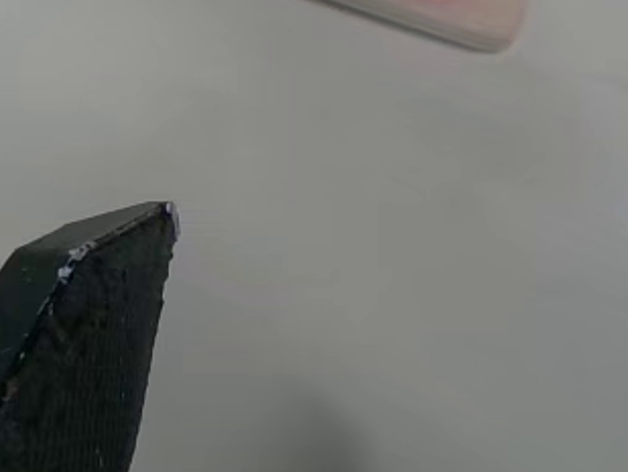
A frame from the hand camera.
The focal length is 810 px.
Q1. What's the 3D distance point (429, 116) to point (297, 45)?
A1. That's roughly 3.2 cm.

Q2. Work out how far point (64, 308) is from the camera's viewpoint.
A2. 7.2 cm, roughly.

Q3. closer to camera: point (429, 116) or point (314, 428)?
A3. Point (314, 428) is in front.

Q4. Is the camera more than 30 cm away from point (273, 27)? Reply YES or NO.
A4. NO.

Q5. Can you tell how much farther the camera is from point (364, 66) than from point (314, 397)?
A5. Around 3.5 cm deeper.

Q6. How far do you reckon point (273, 27) is from point (64, 308)?
A6. Around 10.9 cm.

Q7. So how far away from us is point (297, 45) in this picture?
A7. Around 16.7 cm.

